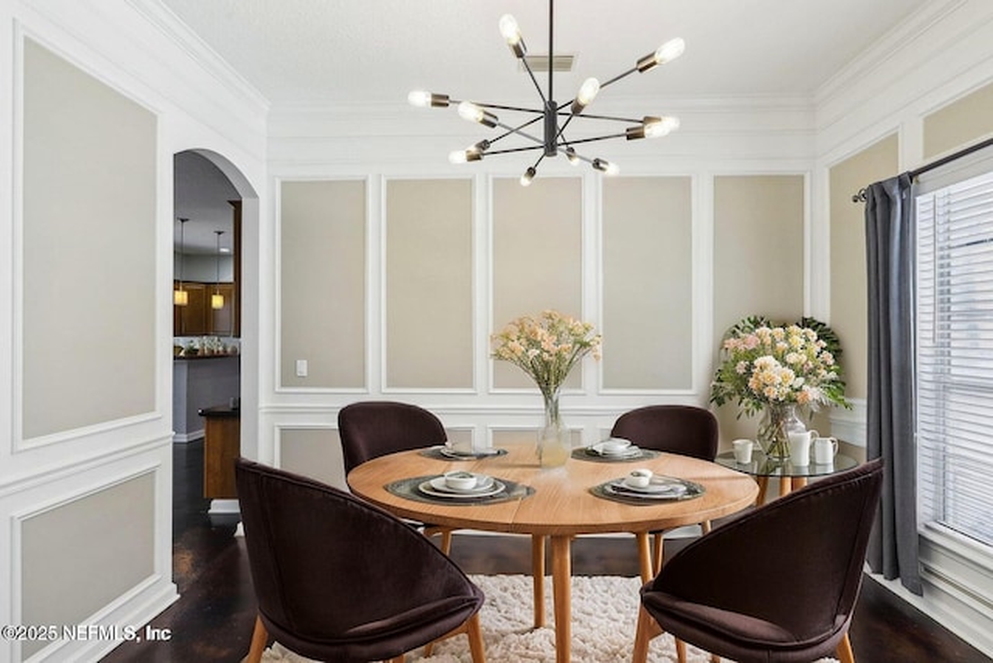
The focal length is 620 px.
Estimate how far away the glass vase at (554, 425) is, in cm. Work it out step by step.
Endpoints: (556, 392), (556, 468)
Physical span ≈ 28.8 cm
Apparent span = 468 - 392 = 76 px
Depth = focal length · physical span / apparent span = 620 · 28.8 / 76 = 234.9 cm
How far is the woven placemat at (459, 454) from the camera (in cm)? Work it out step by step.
Endpoints: (420, 452), (507, 454)
Physical span ≈ 35.9 cm
Apparent span = √((507 - 420)² + (454 - 452)²) = 87 px
Depth = focal length · physical span / apparent span = 620 · 35.9 / 87 = 255.8 cm
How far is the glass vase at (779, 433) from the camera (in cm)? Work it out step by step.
Endpoints: (781, 403), (781, 461)
Physical span ≈ 24.9 cm
Apparent span = 461 - 403 = 58 px
Depth = focal length · physical span / apparent span = 620 · 24.9 / 58 = 266.2 cm
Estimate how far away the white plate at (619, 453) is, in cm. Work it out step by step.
Endpoints: (588, 449), (642, 451)
Physical span ≈ 22.5 cm
Apparent span = √((642 - 588)² + (451 - 449)²) = 54 px
Depth = focal length · physical span / apparent span = 620 · 22.5 / 54 = 258.3 cm
